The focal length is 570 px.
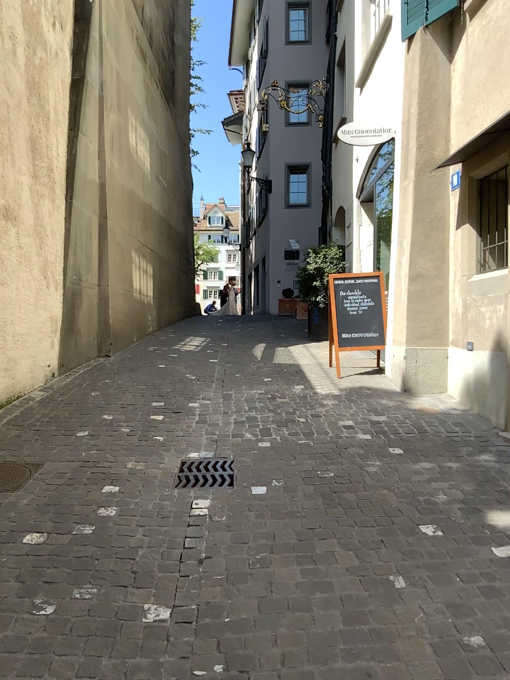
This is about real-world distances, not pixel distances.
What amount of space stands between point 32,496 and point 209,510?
1.02 meters

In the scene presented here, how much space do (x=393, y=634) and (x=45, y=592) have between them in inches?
54.2

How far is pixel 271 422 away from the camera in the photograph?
468 centimetres

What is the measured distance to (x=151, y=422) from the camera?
467cm

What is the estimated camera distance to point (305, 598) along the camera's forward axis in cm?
230

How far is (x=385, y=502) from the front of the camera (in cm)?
315

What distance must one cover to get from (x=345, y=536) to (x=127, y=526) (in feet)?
3.60

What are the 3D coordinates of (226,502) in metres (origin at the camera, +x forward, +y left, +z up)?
(3.20, 0.17, -0.93)

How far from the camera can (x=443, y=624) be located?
2109 mm

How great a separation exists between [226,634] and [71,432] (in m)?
2.64

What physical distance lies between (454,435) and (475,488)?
101 cm

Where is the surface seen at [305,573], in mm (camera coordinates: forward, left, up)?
(2463, -215, -1025)

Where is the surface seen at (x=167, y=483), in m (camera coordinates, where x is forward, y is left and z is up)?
(3.45, 0.54, -0.89)

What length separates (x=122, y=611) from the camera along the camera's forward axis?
222 centimetres

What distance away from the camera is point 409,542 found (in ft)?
8.87

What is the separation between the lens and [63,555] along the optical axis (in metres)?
2.58

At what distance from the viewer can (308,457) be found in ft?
12.8
